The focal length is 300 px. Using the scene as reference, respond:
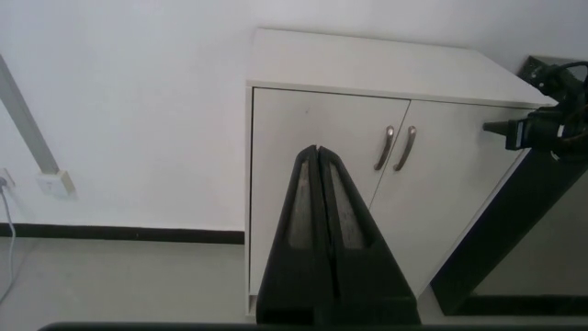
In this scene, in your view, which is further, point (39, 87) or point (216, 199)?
point (216, 199)

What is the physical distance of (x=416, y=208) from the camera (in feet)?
1.925

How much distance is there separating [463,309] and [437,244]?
40.4 centimetres

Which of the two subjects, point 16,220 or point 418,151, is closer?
point 418,151

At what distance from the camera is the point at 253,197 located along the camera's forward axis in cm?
52.7

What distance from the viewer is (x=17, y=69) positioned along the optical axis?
0.622m

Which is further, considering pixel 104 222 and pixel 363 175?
pixel 104 222

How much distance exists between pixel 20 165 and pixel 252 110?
2.465 ft

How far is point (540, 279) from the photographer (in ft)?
2.724

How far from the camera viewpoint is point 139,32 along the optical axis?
0.589m

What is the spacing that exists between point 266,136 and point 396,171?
0.238 meters

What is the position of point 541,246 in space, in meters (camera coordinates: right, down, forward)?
(0.591, 0.183, 0.698)

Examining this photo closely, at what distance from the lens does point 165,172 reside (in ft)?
2.675

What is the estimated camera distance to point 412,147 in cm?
49.2

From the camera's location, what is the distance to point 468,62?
56.9 centimetres

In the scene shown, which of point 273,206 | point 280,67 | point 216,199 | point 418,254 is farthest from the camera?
point 216,199

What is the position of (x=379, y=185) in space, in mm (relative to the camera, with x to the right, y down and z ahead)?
(159, 28, 541)

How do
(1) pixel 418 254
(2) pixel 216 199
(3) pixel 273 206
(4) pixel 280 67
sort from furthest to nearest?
(2) pixel 216 199
(1) pixel 418 254
(3) pixel 273 206
(4) pixel 280 67

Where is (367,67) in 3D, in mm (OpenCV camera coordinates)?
(121, -164, 481)

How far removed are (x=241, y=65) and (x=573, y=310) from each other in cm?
137.2

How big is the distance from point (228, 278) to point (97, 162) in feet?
1.637

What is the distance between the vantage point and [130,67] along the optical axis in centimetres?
63.2

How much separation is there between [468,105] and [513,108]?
7.6 centimetres
